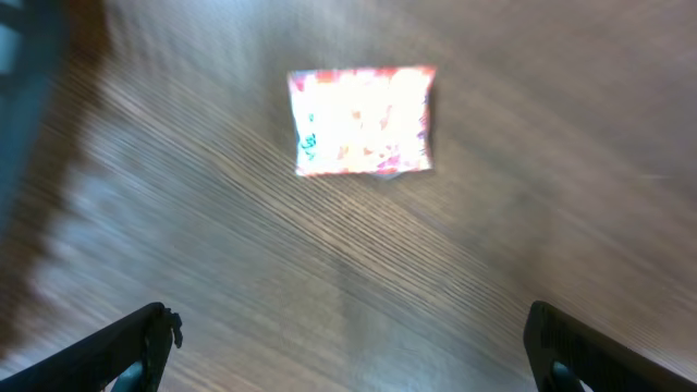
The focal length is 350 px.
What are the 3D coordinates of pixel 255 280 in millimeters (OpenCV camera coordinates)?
(-63, 56, 237)

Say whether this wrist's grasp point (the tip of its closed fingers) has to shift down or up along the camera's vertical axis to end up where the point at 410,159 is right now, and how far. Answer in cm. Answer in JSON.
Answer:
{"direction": "up", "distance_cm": 5.6}

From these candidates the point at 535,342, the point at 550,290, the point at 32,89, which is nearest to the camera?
the point at 535,342

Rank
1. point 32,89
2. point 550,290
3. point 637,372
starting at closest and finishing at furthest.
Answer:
point 637,372 < point 32,89 < point 550,290

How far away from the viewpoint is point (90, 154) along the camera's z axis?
0.219 m

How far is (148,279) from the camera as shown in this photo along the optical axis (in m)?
0.238

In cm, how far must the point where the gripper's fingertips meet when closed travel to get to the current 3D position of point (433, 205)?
14.1

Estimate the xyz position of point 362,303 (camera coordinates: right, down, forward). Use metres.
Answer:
(0.009, 0.072, 0.239)

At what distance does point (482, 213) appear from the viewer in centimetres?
22.3

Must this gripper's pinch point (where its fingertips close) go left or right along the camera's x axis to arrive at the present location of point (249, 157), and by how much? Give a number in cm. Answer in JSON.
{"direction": "left", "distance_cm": 6.0}

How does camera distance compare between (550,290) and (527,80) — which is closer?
(527,80)

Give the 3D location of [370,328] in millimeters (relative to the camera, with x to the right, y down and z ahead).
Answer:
(15, 91, 243)

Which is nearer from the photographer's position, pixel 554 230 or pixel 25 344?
pixel 554 230

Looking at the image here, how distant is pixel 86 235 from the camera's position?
23.2 cm

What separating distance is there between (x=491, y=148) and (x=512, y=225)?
0.171 feet

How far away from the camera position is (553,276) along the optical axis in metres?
0.231

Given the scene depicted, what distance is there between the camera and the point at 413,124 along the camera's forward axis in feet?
0.688

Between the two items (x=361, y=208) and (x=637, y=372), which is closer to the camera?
(x=637, y=372)

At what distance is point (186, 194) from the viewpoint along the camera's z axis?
8.81 inches

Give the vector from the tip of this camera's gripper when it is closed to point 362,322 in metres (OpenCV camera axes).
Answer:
(0.010, 0.053, 0.147)

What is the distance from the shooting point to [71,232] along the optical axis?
23.2 cm

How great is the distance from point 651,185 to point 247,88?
0.254 metres

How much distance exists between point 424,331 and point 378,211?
9.2 centimetres

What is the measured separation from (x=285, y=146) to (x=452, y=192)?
107 mm

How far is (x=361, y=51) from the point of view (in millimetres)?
202

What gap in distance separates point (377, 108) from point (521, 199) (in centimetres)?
10.6

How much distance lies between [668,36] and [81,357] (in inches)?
11.43
